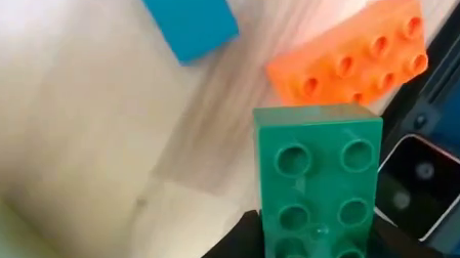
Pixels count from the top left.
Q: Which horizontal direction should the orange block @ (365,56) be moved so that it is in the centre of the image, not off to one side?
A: left
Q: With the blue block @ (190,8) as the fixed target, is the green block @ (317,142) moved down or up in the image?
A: up
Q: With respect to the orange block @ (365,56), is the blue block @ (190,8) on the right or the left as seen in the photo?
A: left
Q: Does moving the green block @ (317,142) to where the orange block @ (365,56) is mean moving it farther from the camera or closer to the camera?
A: farther
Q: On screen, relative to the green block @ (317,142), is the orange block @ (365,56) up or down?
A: up
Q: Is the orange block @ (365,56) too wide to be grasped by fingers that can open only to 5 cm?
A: no
